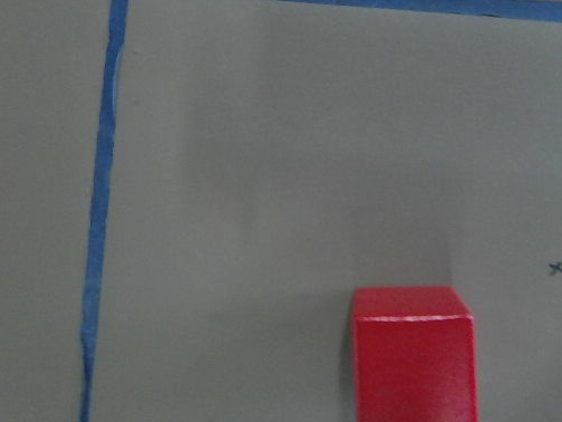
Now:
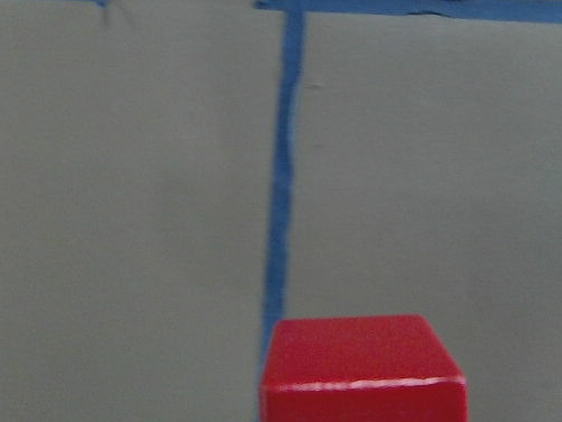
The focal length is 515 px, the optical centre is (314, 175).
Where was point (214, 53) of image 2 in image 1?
[54, 22]
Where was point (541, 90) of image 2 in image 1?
[314, 60]
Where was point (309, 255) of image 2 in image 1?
[126, 192]
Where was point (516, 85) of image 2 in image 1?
[294, 55]
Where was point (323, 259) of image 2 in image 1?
[138, 196]
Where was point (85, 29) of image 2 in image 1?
out of view
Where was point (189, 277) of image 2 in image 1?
[29, 209]
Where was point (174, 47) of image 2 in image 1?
[21, 16]
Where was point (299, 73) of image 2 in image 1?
[122, 40]
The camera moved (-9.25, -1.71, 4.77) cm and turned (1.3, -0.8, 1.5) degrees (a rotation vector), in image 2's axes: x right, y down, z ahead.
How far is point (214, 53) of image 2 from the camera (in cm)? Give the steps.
Match in image 1: (54, 22)
Lens distortion: small
Without the rotation = (54, 22) rotated by (-1.3, 0.8, -1.5) degrees = (61, 42)
Shift in x = 61 - 214 = -153 px
Pixels from centre = 61 - 314 = -253 px
Depth = (focal length * move right - pixels from centre * move ahead) / shift = (515 * (-9.25) - (-253) * 4.77) / (-153) = (-4763.75 - (-1206.81)) / (-153) = -3556.94 / (-153) = 23.2 cm
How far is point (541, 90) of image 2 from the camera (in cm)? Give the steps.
Match in image 1: (314, 60)
Lens distortion: small
Without the rotation = (314, 60) rotated by (-1.3, 0.8, -1.5) degrees = (318, 72)
Shift in x = 318 - 541 = -223 px
Pixels from centre = 318 - 314 = 4 px
Depth = (focal length * move right - pixels from centre * move ahead) / shift = (515 * (-9.25) - 4 * 4.77) / (-223) = (-4763.75 - 19.08) / (-223) = -4782.83 / (-223) = 21.4 cm
